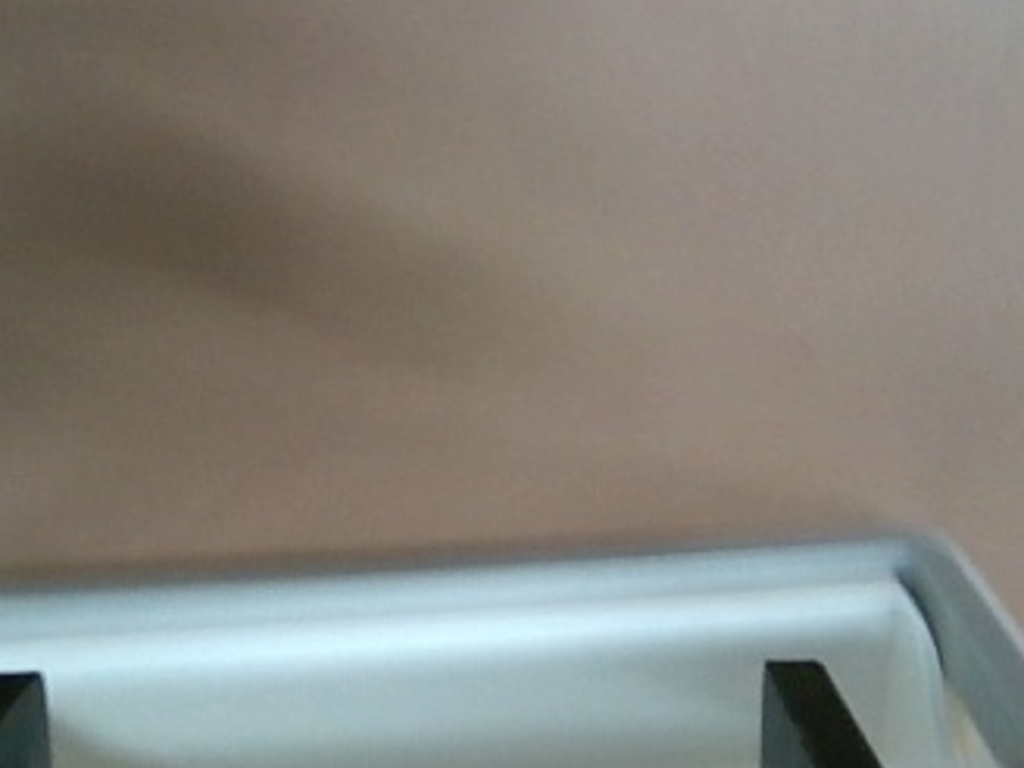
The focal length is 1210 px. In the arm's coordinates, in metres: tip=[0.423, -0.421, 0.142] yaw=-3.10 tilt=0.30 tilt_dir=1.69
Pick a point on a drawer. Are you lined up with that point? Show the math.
Drawer: at (416, 597)
Going straight down, the gripper lands at: (428, 260)
Offset right in the image ≈ -0.007 m
Offset up in the image ≈ -0.087 m
Image right, in the arm's axes = (cos(yaw), sin(yaw)) = (cos(-3.10), sin(-3.10)) = (-0.999, -0.042)
Image up, in the arm's axes = (-sin(yaw), cos(yaw)) = (0.042, -0.999)
Move = offset right × image right + offset up × image up = -0.007 × (-0.999, -0.042) + (-0.087) × (0.042, -0.999) = (0.003, 0.087) m
Target = tip + move = (0.423, -0.421) + (0.003, 0.087) = (0.426, -0.334) m
Length of the move = √(0.003² + 0.087²) = 0.087 m
Lined up (within 0.02 m)? 0.087 ≥ 0.02, so no
